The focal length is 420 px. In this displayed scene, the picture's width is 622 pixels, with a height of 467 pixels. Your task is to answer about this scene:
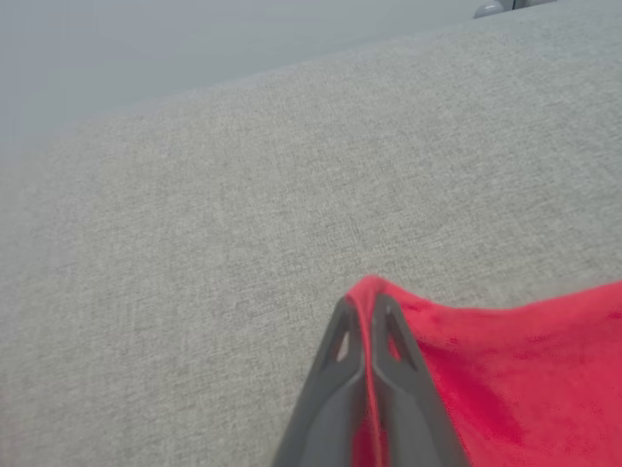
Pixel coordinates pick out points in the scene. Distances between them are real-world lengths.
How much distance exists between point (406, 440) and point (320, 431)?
0.046ft

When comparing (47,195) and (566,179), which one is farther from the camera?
(47,195)

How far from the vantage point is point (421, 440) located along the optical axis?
0.061 m

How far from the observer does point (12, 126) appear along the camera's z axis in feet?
1.841

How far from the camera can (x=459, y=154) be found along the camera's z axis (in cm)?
16.3

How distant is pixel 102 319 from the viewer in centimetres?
15.0

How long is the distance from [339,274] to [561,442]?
0.080 meters

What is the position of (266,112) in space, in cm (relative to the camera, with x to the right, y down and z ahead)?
(-2.1, -6.0, 22.2)

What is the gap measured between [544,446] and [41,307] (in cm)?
17.1

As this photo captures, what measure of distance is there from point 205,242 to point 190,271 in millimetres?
13

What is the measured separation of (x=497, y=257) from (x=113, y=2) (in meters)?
0.488

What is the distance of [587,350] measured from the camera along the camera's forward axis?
9.8cm

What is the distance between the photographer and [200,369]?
12.8 cm

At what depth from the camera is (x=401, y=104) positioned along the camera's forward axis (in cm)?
19.7

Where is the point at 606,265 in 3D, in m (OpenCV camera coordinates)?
(0.089, 0.009, 0.114)

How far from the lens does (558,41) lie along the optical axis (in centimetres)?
20.9

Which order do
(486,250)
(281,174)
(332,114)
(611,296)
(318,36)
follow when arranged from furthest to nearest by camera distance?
(318,36) → (332,114) → (281,174) → (486,250) → (611,296)

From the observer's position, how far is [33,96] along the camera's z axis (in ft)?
1.752

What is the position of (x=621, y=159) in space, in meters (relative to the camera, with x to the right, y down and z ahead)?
(0.114, -0.028, 0.141)

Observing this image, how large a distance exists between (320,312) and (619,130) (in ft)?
0.449

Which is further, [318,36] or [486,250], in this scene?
[318,36]

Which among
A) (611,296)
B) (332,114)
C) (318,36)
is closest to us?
(611,296)

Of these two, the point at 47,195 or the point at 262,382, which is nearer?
the point at 262,382
